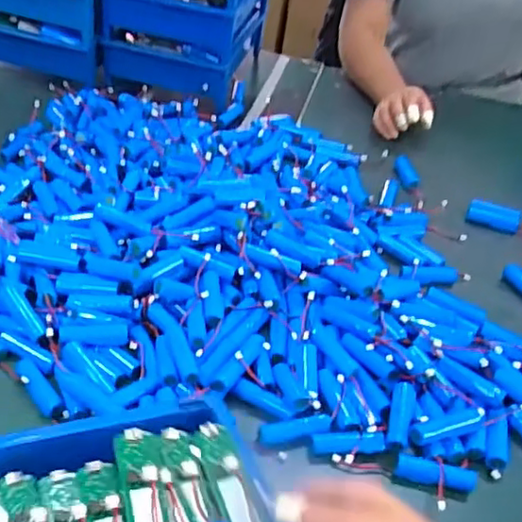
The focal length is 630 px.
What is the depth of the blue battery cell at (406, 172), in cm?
92.5
